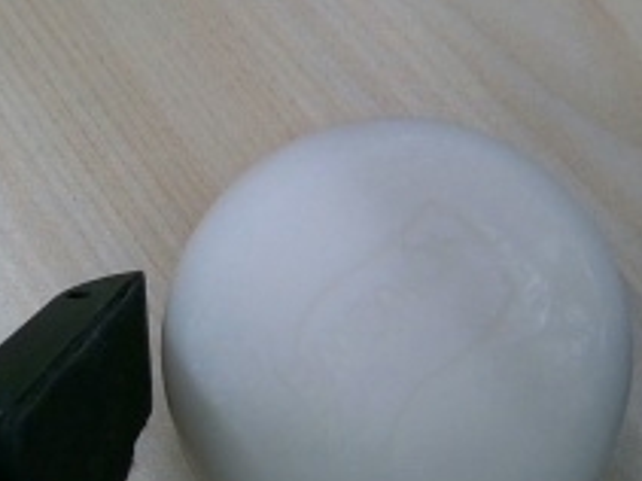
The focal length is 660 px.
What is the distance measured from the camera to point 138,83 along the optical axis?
134mm

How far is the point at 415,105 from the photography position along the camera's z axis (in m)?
0.131

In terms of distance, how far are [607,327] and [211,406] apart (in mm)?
54

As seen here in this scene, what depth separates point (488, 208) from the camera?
90 millimetres

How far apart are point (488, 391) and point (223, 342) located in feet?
0.116

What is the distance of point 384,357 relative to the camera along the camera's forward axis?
0.086 metres

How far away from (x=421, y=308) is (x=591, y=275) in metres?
0.024

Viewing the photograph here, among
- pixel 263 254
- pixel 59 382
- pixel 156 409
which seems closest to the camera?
pixel 59 382

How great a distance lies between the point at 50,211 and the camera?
0.129 metres

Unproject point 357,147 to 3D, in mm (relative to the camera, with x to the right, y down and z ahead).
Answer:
(5, -13, 93)

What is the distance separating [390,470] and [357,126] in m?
0.047

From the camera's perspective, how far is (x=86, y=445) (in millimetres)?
73

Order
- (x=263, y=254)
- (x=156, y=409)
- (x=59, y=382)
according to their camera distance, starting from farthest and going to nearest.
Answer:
1. (x=156, y=409)
2. (x=263, y=254)
3. (x=59, y=382)

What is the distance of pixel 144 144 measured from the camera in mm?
131

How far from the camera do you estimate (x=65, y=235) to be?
0.128 metres

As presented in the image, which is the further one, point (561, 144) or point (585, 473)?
point (561, 144)

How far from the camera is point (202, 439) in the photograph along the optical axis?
9.0cm

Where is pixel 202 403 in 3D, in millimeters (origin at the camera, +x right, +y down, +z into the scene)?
(-16, 22, 89)

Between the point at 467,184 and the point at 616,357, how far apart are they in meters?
0.031

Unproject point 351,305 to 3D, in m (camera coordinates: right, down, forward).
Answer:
(0.004, 0.009, 0.088)

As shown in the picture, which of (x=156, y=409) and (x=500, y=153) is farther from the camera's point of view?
(x=156, y=409)
